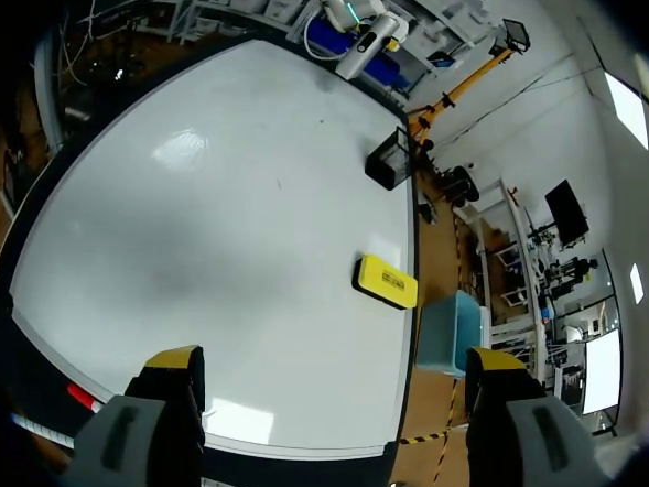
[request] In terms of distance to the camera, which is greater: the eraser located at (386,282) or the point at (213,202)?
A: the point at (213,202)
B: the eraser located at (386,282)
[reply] B
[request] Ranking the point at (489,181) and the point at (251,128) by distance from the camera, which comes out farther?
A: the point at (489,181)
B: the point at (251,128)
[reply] A
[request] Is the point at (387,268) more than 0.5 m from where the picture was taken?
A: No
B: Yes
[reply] A
